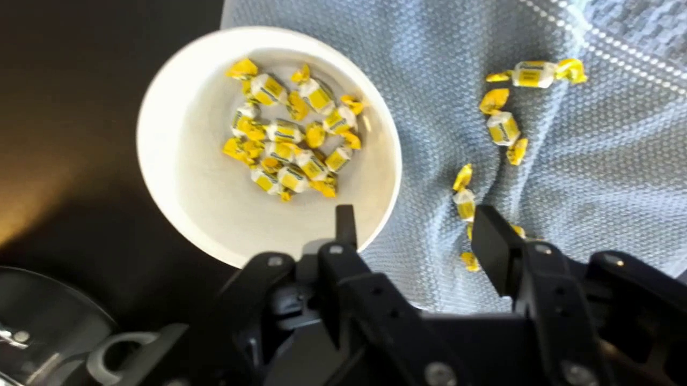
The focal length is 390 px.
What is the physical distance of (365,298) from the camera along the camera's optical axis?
93 mm

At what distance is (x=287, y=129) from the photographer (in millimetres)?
277

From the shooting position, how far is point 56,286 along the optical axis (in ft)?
1.315

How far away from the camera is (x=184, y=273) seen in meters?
0.391

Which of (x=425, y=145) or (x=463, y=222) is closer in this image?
(x=425, y=145)

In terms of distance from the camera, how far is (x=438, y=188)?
290mm

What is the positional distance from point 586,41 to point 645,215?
0.144 m

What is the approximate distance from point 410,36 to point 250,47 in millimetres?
103

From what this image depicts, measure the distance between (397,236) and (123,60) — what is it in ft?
0.801

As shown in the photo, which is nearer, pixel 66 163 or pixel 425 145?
pixel 425 145

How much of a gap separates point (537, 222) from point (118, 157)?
0.350 meters

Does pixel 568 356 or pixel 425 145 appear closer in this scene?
pixel 568 356

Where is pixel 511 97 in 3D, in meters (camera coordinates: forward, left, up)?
(0.268, -0.113, 0.066)

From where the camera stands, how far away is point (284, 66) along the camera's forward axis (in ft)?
0.881

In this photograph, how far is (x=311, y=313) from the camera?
4.72 inches

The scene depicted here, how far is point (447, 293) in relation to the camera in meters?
0.306

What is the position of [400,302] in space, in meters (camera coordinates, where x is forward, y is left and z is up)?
(0.092, -0.013, -0.026)

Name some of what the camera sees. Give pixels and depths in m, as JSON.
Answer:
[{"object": "pot", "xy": [43, 308], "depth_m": 0.377}, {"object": "towel", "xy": [601, 176], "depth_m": 0.284}]
